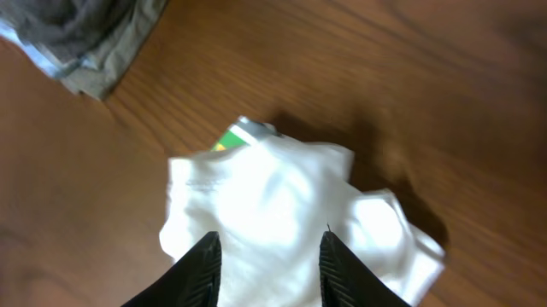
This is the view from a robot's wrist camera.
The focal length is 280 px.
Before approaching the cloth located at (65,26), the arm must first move 9 inches left and 3 inches up.
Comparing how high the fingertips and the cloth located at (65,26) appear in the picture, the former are lower.
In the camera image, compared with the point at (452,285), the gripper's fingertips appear higher.
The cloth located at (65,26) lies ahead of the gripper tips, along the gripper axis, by 10 inches.
